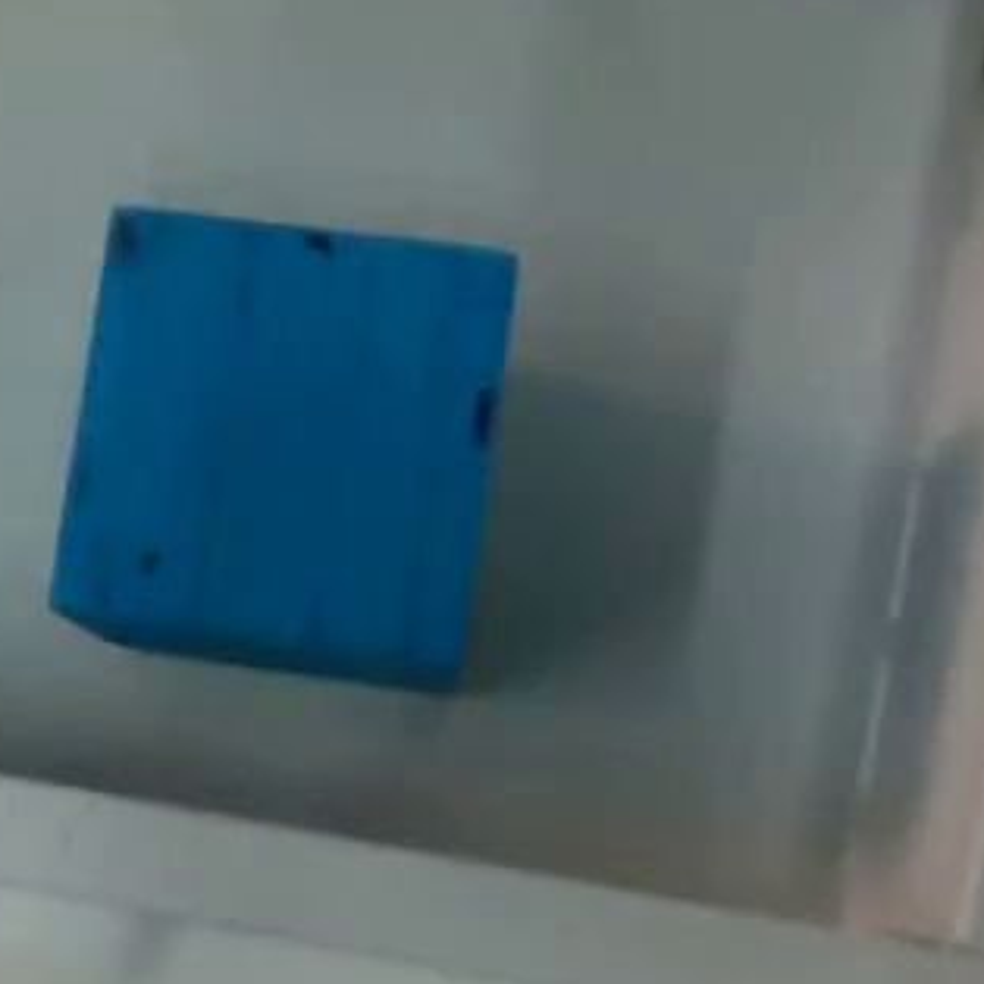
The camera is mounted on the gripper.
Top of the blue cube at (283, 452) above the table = 8cm
